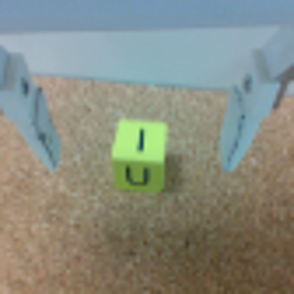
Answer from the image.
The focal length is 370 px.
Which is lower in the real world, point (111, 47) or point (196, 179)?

Point (196, 179)

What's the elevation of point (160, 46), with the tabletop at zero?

0.029 m

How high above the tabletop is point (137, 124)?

0.036 m

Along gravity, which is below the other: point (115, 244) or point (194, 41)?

Point (115, 244)

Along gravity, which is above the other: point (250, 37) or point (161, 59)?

Point (250, 37)

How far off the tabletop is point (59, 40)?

0.029 m

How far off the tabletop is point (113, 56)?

0.018 m

